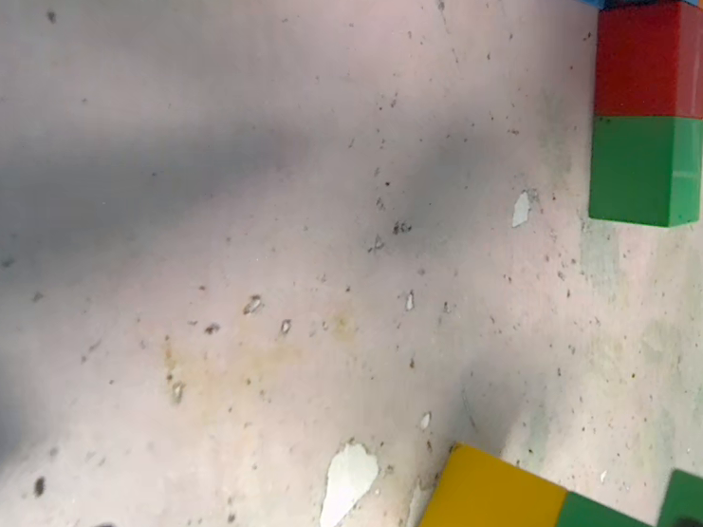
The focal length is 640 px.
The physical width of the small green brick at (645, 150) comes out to 41 mm.
